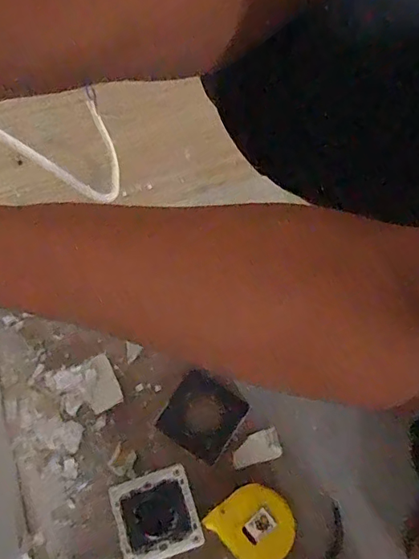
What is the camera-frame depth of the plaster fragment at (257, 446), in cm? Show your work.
Opposite edges: (232, 462), (281, 445)
Real span across the line of sight ≈ 6.0 cm
Span in the image = sqrt((281 - 232)^2 + (462 - 445)^2) = 52 px
Focal length ≈ 470 px
Distance = focal length * real span / span in the image = 470 * 6.0 / 52 = 54.2 cm
